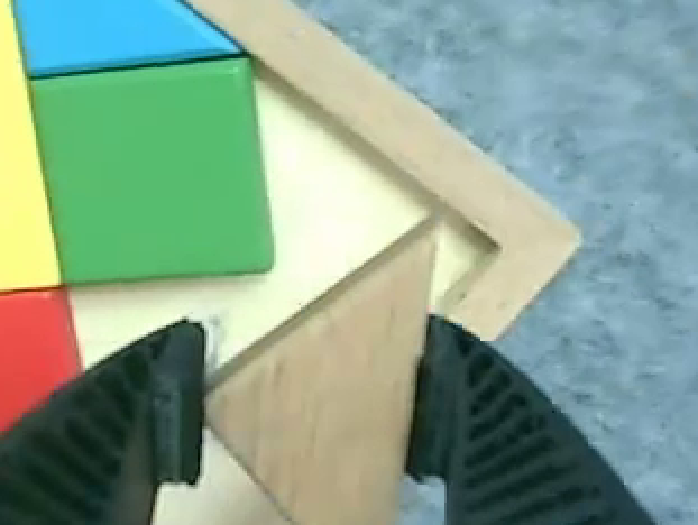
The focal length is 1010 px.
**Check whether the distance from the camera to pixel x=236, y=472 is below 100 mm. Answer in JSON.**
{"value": false}

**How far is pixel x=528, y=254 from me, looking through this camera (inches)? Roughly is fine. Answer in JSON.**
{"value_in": 7}

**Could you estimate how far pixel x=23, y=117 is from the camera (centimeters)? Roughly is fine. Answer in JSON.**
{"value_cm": 16}

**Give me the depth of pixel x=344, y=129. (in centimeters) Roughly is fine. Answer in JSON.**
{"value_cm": 16}

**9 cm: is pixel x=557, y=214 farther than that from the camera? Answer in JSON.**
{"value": true}

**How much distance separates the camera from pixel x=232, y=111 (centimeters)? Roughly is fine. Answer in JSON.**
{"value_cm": 16}

